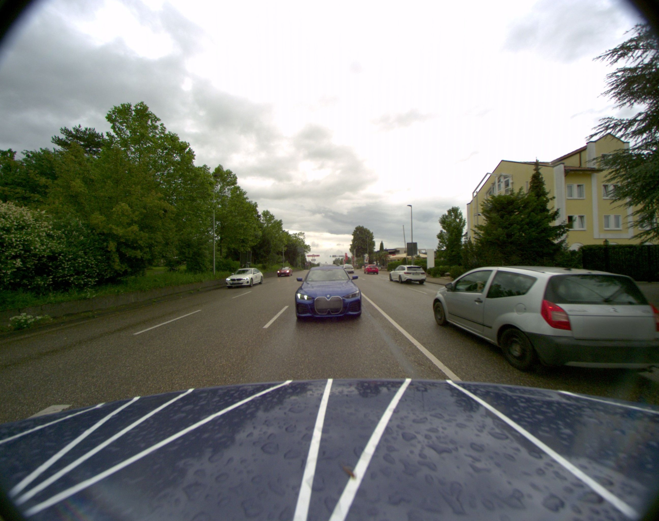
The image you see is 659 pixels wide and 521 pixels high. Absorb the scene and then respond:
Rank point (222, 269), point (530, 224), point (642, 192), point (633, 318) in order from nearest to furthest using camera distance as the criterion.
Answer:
point (633, 318) → point (642, 192) → point (530, 224) → point (222, 269)

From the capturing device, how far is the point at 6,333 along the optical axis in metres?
6.16

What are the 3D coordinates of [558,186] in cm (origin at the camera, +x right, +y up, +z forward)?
(2275, 760, 2307)

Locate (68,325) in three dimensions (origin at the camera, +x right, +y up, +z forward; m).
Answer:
(-8.28, -1.96, 7.32)

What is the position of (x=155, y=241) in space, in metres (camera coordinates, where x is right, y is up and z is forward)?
(-8.22, 1.03, 10.83)

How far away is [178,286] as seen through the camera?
1347cm

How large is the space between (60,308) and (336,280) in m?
9.06

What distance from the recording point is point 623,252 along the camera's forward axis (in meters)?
14.2

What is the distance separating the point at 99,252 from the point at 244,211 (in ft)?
47.5

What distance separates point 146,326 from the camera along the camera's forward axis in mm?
7015

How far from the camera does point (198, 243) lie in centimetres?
1753

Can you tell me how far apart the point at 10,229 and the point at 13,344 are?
339 centimetres

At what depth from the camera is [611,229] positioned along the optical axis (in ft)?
77.2

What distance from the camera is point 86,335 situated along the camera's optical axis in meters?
6.25

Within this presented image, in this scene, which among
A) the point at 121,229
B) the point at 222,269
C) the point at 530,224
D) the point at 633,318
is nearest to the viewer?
the point at 633,318

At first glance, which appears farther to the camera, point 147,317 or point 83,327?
point 147,317

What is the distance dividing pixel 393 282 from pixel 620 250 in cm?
1376

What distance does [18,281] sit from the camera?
23.4 ft

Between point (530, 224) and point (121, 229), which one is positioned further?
point (530, 224)

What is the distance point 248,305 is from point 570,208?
1248 inches

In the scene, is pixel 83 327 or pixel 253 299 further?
pixel 253 299

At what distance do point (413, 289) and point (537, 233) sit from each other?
7810 mm

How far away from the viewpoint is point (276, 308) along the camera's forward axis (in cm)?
905
